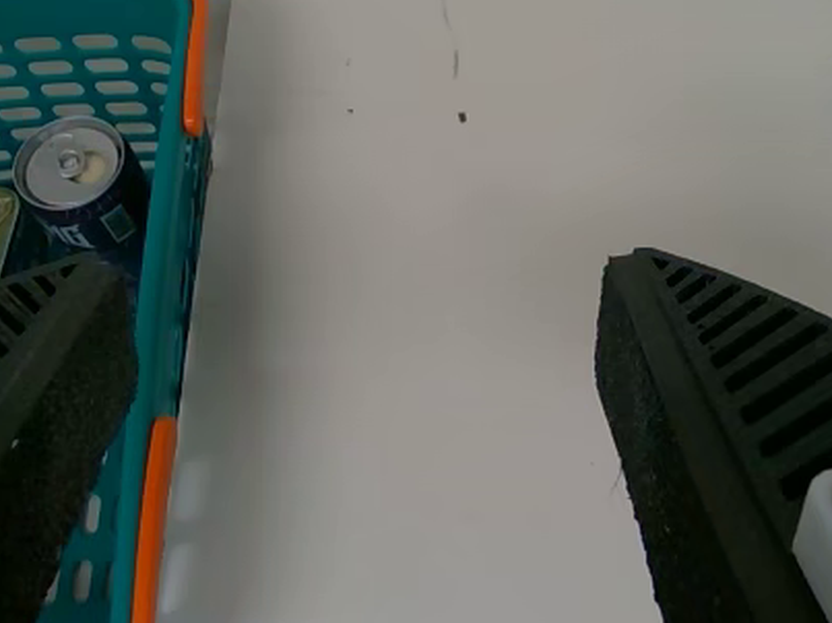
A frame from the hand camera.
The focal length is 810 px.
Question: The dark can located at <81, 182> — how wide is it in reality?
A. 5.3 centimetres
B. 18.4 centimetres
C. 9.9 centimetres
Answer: A.

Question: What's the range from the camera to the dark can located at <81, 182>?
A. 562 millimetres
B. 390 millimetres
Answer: B.

